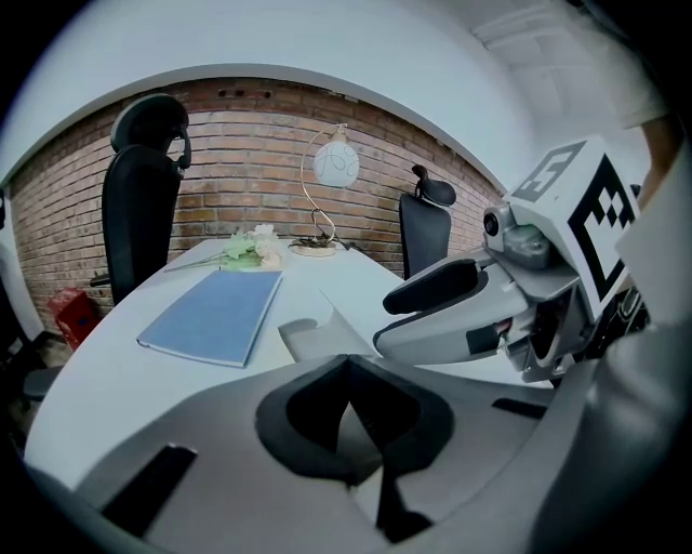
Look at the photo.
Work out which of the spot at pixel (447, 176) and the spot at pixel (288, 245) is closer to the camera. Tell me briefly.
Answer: Closer: the spot at pixel (288, 245)
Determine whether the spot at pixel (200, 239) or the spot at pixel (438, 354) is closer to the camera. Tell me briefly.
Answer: The spot at pixel (438, 354), I think.
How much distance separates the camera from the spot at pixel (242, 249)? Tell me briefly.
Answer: 33.0 centimeters or so.
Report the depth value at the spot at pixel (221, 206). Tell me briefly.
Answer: 53.8 centimeters from the camera.
